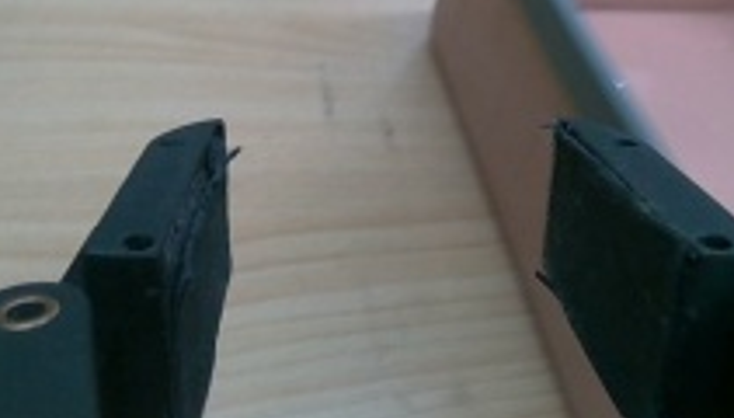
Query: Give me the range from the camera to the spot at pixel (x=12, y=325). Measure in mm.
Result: 64 millimeters
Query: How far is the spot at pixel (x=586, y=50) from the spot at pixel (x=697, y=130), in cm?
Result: 14.3 centimeters
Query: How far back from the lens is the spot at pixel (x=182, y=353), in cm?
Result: 7.6 centimeters
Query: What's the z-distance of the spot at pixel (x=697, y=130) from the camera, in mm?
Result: 303 millimeters
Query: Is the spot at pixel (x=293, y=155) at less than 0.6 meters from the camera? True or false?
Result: true
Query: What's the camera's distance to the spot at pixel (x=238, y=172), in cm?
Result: 25.3 centimeters
